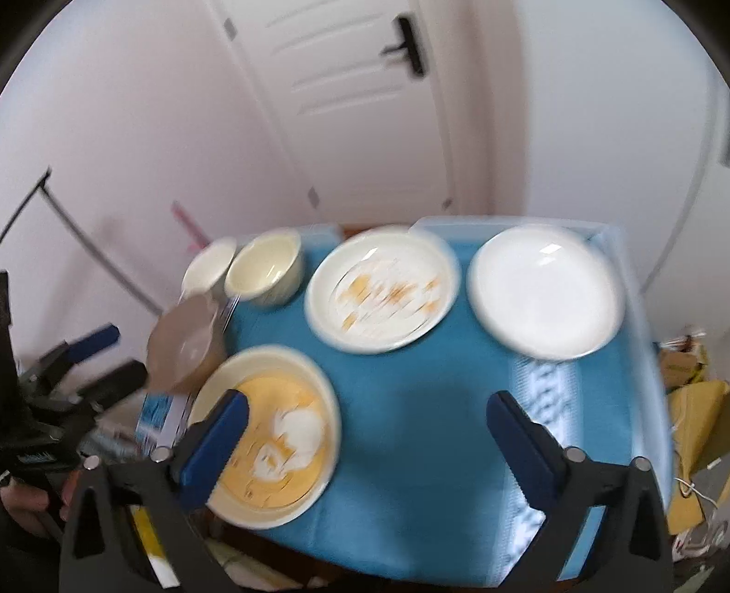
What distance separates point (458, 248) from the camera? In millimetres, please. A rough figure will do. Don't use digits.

three hundred fifty-four millimetres

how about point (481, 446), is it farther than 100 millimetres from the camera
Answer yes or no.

yes

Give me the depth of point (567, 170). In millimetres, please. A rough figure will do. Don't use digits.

three hundred thirty-seven millimetres

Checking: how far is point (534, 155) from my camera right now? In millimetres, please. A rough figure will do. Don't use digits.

three hundred forty-four millimetres

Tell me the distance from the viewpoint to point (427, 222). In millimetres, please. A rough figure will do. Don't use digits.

three hundred fifty-three millimetres

